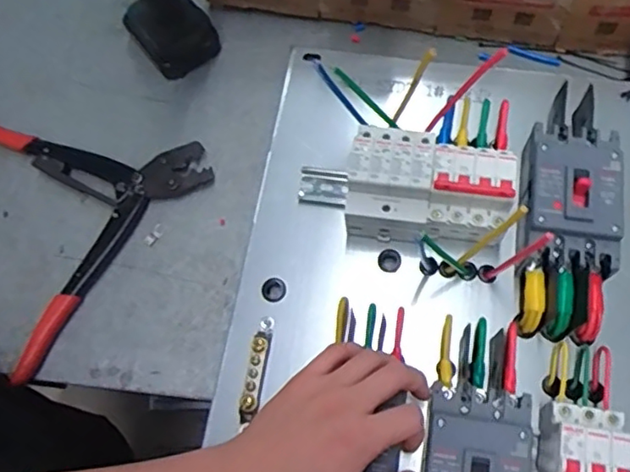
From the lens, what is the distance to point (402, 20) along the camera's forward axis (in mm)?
638

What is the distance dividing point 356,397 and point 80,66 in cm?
47.2

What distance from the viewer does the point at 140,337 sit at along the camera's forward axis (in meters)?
0.56

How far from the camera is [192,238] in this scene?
588mm

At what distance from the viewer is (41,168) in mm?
604

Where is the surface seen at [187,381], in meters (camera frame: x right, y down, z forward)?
(-0.113, 0.131, 0.541)

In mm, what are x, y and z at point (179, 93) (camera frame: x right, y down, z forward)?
(-144, -151, 644)

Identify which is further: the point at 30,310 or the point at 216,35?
the point at 216,35

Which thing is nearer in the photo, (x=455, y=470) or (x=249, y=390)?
(x=455, y=470)

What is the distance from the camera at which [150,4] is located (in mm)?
594

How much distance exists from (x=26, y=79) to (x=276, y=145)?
0.28 metres

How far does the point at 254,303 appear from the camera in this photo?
54.7 cm

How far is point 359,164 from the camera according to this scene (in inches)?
20.10

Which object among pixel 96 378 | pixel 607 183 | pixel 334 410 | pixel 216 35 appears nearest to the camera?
pixel 334 410

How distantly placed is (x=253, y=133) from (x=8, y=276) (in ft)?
0.89

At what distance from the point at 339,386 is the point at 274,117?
30.5 centimetres

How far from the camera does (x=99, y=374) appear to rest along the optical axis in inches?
21.57

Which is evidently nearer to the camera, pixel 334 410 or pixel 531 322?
pixel 334 410

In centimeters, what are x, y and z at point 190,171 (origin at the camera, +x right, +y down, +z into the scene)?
(-12.3, -6.4, 60.1)

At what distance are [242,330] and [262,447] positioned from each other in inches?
5.98

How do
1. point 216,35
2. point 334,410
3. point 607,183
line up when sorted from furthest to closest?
point 216,35 → point 607,183 → point 334,410

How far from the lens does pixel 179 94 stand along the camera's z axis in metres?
0.64

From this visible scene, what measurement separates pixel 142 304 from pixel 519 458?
353 mm
